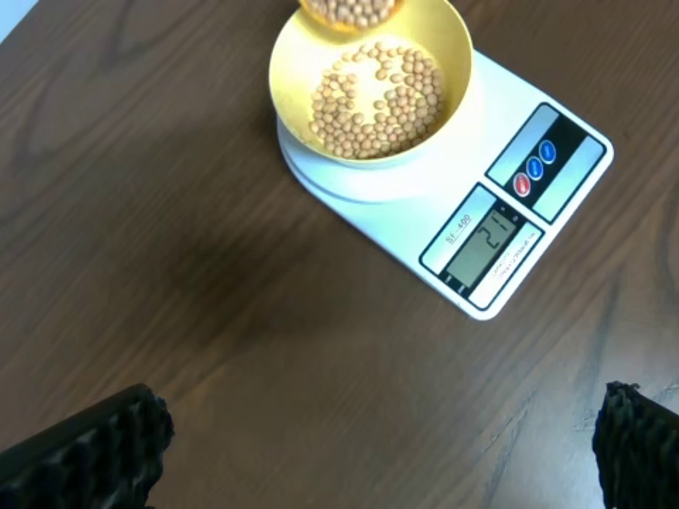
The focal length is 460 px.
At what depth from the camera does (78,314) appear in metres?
0.362

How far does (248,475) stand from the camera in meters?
0.310

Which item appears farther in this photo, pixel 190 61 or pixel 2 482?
pixel 190 61

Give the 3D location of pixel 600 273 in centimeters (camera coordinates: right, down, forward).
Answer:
(17.4, 1.3, 28.9)

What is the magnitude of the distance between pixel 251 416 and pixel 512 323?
7.35 inches

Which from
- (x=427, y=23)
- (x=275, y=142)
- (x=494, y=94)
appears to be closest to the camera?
(x=427, y=23)

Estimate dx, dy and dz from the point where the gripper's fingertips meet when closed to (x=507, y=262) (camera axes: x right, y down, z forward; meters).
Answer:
(0.100, -0.029, 0.193)

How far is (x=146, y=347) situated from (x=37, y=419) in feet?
0.308

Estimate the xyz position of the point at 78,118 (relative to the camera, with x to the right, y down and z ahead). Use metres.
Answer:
(-0.215, -0.113, 0.402)

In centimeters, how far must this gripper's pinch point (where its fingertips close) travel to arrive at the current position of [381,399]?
21.7

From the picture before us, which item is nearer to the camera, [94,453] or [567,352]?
[94,453]

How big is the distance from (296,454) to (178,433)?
0.084 meters

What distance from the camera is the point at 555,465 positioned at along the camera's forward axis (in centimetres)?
27.1

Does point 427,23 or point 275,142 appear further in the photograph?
point 275,142

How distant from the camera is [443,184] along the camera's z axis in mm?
300

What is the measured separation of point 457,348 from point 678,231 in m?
0.167

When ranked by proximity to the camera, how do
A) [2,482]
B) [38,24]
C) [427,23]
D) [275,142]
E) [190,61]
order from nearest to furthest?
[2,482] < [427,23] < [275,142] < [190,61] < [38,24]

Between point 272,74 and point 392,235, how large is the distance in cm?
12.3

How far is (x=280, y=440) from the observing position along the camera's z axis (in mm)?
310

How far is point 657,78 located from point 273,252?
0.999ft

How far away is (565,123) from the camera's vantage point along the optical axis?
11.63 inches

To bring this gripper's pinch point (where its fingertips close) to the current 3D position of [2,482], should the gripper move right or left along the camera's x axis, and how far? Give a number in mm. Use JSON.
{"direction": "left", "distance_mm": 50}

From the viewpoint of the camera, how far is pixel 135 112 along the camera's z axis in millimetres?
391

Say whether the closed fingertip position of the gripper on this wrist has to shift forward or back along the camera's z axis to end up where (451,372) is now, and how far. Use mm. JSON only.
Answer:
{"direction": "forward", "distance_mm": 201}

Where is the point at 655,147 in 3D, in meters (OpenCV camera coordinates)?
(0.220, -0.075, 0.298)

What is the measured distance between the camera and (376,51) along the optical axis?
12.00 inches

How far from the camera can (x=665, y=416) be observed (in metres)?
0.073
